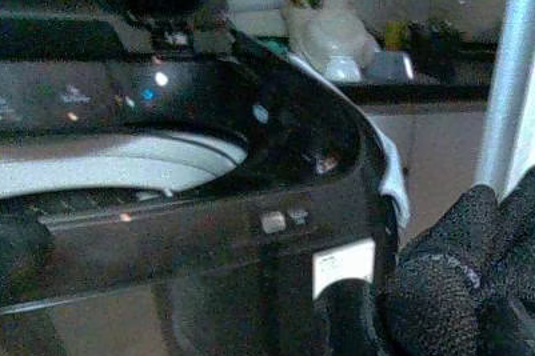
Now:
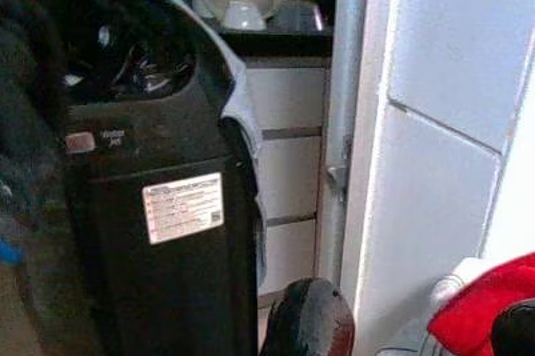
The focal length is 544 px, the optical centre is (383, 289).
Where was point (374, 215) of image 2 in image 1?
hidden
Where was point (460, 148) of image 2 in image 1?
out of view
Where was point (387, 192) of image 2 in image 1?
hidden
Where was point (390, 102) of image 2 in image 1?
out of view
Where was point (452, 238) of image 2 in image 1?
out of view
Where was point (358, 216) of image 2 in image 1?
hidden
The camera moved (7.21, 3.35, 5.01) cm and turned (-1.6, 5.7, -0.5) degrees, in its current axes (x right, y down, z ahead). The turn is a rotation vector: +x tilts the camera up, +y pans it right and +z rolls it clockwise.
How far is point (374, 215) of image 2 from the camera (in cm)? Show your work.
Match in image 1: hidden, so can't triangulate
Estimated depth ≈ 41.1 cm
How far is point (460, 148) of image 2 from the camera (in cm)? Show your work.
Match in image 1: out of view, so can't triangulate
Estimated depth ≈ 32.0 cm
